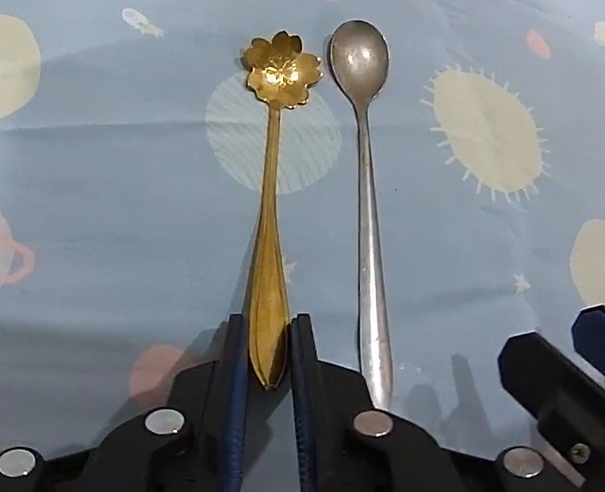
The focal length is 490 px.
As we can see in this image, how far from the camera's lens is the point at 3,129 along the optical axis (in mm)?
124

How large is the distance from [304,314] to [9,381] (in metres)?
0.079

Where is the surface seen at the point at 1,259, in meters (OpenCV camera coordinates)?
(-0.081, 0.005, 0.113)

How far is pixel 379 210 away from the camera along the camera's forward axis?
6.32 inches

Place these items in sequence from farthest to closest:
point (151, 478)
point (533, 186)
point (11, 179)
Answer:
point (533, 186) > point (11, 179) > point (151, 478)

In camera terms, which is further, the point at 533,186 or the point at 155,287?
the point at 533,186

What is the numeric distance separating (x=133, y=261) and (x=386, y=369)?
7.9 cm

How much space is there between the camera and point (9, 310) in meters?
0.110

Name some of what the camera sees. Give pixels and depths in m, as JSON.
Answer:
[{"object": "long silver spoon", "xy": [368, 194], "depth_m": 0.161}, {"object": "flower-shaped bowl", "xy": [282, 72], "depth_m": 0.159}]

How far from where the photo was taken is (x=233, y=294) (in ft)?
0.440

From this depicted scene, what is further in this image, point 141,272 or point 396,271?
point 396,271

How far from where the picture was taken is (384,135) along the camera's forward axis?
0.567 feet

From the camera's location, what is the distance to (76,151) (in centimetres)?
13.1

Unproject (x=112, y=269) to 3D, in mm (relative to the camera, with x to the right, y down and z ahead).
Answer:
(-51, 7, 124)

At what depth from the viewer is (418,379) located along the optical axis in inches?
5.65

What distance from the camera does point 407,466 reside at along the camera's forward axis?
7.2 centimetres

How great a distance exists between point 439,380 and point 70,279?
0.371 ft

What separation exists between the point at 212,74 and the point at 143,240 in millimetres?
64
